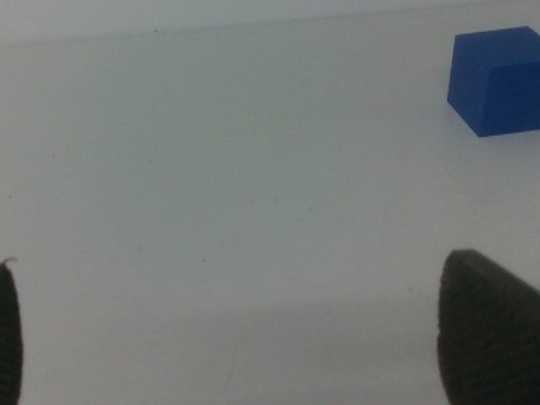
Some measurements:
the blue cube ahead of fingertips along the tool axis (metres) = 0.295
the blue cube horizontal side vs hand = right
